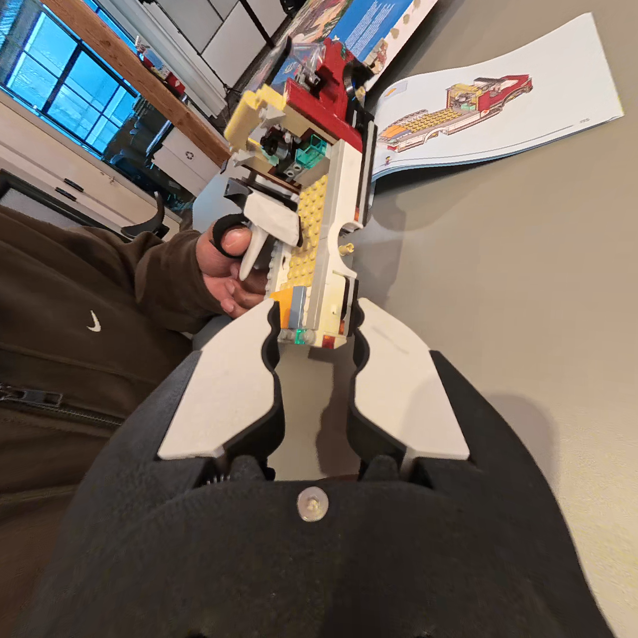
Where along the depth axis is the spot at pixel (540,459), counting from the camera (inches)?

Depth: 5.0 in.

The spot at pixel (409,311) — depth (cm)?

Around 20.0 cm.

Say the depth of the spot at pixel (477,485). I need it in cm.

5.6 cm or so.

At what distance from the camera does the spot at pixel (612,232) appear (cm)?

It's roughly 14.6 cm from the lens.

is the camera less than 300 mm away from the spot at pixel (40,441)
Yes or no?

Yes.

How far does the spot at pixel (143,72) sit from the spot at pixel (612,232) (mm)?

Roughly 3050 mm.

